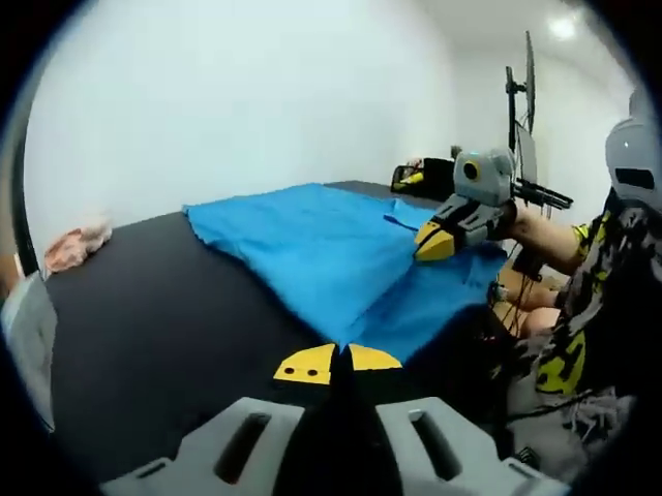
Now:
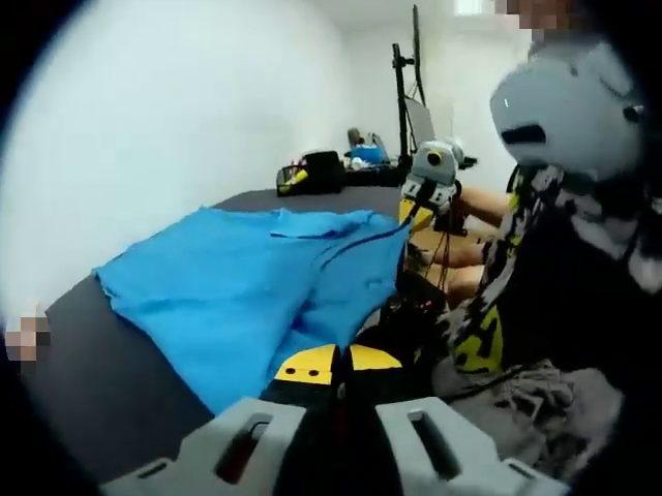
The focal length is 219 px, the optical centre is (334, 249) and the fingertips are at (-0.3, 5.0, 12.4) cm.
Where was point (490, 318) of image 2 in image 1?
[576, 344]
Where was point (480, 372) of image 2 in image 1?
[555, 393]
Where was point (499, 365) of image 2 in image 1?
[574, 388]
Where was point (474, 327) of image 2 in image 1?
[559, 350]
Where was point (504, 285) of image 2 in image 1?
[590, 318]
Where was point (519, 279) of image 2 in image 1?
[605, 310]
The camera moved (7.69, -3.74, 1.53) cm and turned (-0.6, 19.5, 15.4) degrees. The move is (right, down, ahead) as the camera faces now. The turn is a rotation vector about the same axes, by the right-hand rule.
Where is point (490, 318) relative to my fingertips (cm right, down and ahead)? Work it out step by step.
Match in image 1: (576, 344)
Lens distortion: too large to triangulate
Estimated depth ≈ 18.3 cm
Right of the camera ≈ 16.8 cm
Down from the camera ≈ 7.5 cm
From the fingertips = (right, down, depth) − fingertips = (16.8, 7.5, 18.3) − (-0.3, 5.0, 12.4) = (17.1, 2.5, 5.9) cm
Is that point where the fingertips would close? no
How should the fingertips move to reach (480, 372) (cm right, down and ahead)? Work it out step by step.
Match in image 1: (555, 393)
Lens distortion: noticeable, but triangulation still works here
Corrected for the turn = (555, 393) rotated by (0.6, -19.5, -15.4) degrees = (460, 317)
Disparity in y = 317 − 372 = -55 px
Pixels from centre = 317 − 249 = 68 px
Depth = (focal length × move down − pixels from centre × move ahead) ÷ disparity = (219 × (-3.74) − 68 × 1.53) ÷ (-55) = (-819.06 − 104.04) ÷ (-55) = -923.1 ÷ (-55) = 16.8 cm
Right of the camera ≈ 15.6 cm
Down from the camera ≈ 13.2 cm
From the fingertips = (right, down, depth) − fingertips = (15.6, 13.2, 16.8) − (-0.3, 5.0, 12.4) = (15.9, 8.2, 4.4) cm
Is that point where the fingertips would close? no
